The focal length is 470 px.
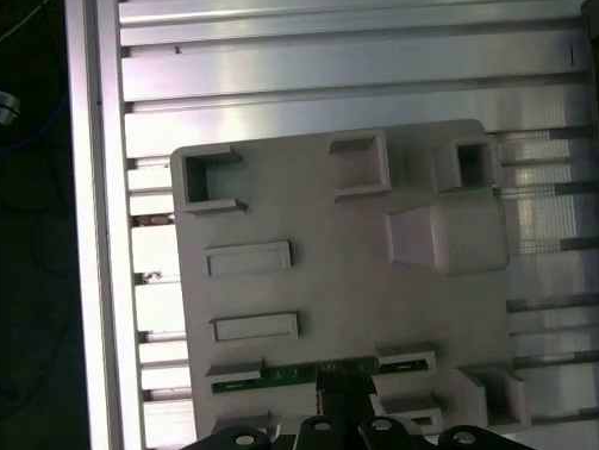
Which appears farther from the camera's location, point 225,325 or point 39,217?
point 39,217

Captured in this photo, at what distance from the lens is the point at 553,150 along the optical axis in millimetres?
325

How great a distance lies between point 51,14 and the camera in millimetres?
1169

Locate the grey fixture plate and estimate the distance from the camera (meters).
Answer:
(328, 277), 0.319 meters

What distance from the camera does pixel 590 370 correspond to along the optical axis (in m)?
0.323

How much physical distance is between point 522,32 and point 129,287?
330 millimetres

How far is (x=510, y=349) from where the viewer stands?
0.319 m

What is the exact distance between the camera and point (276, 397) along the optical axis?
31.8 centimetres

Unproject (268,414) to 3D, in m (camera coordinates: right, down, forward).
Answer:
(-0.020, 0.127, 0.318)

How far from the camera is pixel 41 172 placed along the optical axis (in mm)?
1157

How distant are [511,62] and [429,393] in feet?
0.781

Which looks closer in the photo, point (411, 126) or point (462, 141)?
point (462, 141)

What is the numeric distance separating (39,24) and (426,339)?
49.64 inches

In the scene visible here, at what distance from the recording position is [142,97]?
0.330 metres

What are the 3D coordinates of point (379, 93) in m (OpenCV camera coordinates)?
(0.056, -0.092, 0.328)

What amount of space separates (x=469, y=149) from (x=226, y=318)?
0.190 m

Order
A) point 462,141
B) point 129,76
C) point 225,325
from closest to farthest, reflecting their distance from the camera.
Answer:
point 462,141 → point 225,325 → point 129,76

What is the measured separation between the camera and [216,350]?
0.317 metres
